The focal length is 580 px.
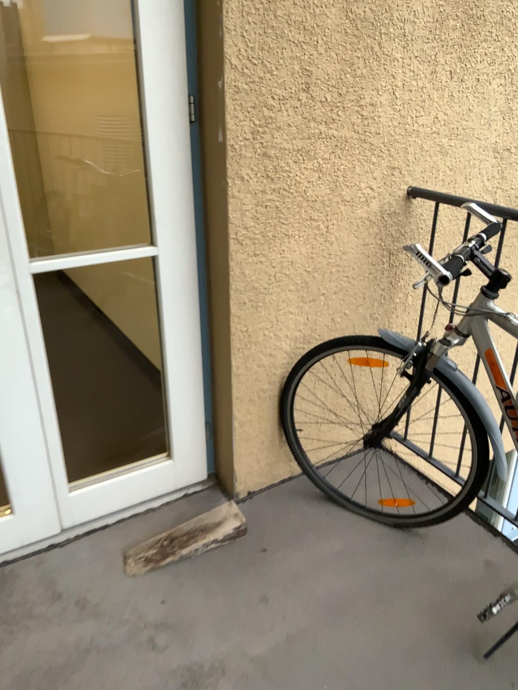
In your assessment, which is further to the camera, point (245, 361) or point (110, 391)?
point (110, 391)

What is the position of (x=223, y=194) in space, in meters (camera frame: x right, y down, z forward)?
(-0.10, -0.41, 1.64)

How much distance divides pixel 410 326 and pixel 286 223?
0.70m

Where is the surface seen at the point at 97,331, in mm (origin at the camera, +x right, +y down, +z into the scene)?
(-965, -36, 3469)

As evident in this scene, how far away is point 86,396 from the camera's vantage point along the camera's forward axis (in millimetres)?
2754

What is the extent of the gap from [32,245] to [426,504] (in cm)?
257

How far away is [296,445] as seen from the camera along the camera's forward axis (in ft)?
6.75

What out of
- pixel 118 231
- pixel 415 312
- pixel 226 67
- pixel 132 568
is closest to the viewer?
pixel 226 67

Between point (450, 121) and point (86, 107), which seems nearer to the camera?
point (450, 121)

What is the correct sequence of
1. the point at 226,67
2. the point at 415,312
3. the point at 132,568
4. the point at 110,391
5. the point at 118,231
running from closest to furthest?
the point at 226,67, the point at 132,568, the point at 415,312, the point at 110,391, the point at 118,231

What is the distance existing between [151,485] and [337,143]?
1311 millimetres

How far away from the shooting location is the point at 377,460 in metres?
2.22

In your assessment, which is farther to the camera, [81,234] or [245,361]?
[81,234]

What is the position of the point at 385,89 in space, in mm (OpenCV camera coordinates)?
(395, -769, 1787)

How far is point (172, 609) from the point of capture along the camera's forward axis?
1644 millimetres

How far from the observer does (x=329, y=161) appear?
1777 mm

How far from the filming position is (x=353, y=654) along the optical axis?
151 cm

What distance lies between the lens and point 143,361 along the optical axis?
3.06m

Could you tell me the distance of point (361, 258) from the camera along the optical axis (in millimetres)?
1990

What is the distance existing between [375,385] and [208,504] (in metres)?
0.78

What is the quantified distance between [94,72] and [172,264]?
1.62m

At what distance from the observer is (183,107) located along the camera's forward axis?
1632 mm

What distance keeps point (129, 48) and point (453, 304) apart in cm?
217
